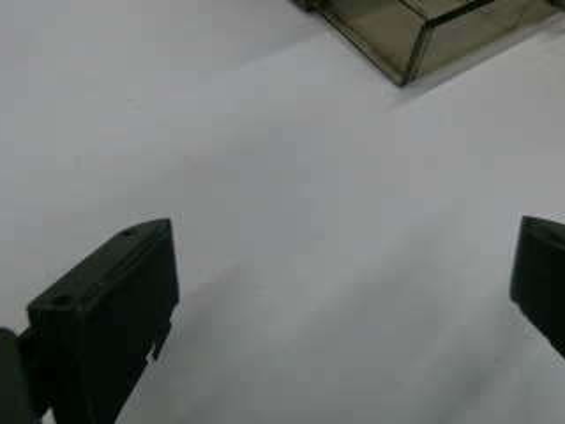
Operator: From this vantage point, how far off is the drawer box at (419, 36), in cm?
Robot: 14.6 centimeters from the camera.
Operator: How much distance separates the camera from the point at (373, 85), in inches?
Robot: I'd say 6.6 inches.
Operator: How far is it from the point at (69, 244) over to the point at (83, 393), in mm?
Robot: roughly 79 millimeters
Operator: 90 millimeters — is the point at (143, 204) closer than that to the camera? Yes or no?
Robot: No.
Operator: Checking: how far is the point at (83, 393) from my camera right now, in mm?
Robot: 60 millimeters from the camera.
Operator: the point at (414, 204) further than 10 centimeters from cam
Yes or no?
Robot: Yes.
